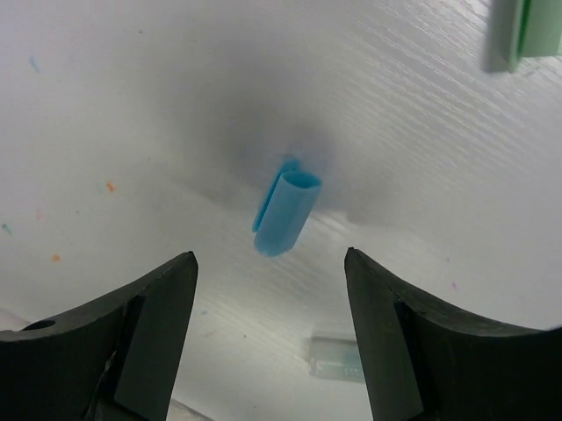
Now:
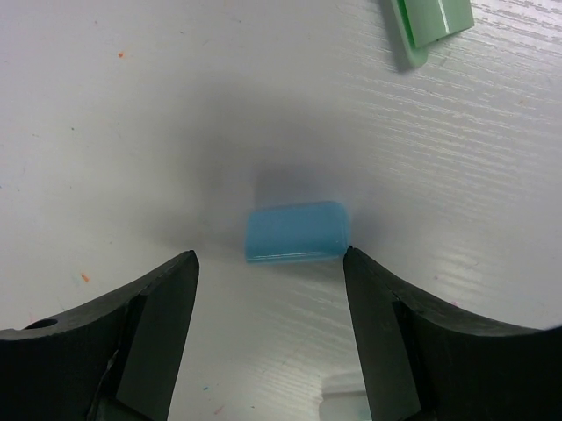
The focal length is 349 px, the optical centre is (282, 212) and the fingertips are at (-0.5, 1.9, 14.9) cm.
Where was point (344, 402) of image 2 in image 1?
[331, 347]
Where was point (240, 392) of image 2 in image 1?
[234, 321]
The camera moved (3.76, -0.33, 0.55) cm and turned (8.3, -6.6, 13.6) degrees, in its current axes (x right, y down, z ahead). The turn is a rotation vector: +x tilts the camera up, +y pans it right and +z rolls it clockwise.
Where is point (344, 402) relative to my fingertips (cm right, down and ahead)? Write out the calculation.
In image 1: (331, 347)
Lens distortion: small
Without the rotation = (331, 347) rotated by (-8.3, 6.6, -13.6) degrees = (418, 391)
Shift in x = 418 − 344 = 74 px
Pixels from centre = 418 − 282 = 136 px
Depth = (focal length × move right − pixels from centre × move ahead) / shift = (349 × 3.76 − 136 × 0.55) / 74 = (1312.24 − 74.8) / 74 = 1237.44 / 74 = 16.7 cm
Right of the camera = (x − centre x) × depth / focal length = (344 − 282) × 16.7 / 349 = 3.0 cm
Down from the camera = (y − centre y) × depth / focal length = (402 − 212) × 16.7 / 349 = 9.1 cm
From the fingertips = (right, down, depth) − fingertips = (3.0, 9.1, 16.7) − (-0.5, 1.9, 14.9) = (3.5, 7.2, 1.8) cm
If I closed now, would that point be between the fingertips? no
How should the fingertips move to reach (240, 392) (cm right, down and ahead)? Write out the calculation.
In image 1: (234, 321)
Lens distortion: small
Without the rotation = (234, 321) rotated by (-8.3, 6.6, -13.6) degrees = (307, 382)
Shift in x = 307 − 240 = 67 px
Pixels from centre = 307 − 282 = 25 px
Depth = (focal length × move right − pixels from centre × move ahead) / shift = (349 × 3.76 − 25 × 0.55) / 67 = (1312.24 − 13.75) / 67 = 1298.49 / 67 = 19.4 cm
Right of the camera = (x − centre x) × depth / focal length = (240 − 282) × 19.4 / 349 = -2.3 cm
Down from the camera = (y − centre y) × depth / focal length = (392 − 212) × 19.4 / 349 = 10.0 cm
From the fingertips = (right, down, depth) − fingertips = (-2.3, 10.0, 19.4) − (-0.5, 1.9, 14.9) = (-1.8, 8.1, 4.5) cm
If I closed now, would that point be between the fingertips? no
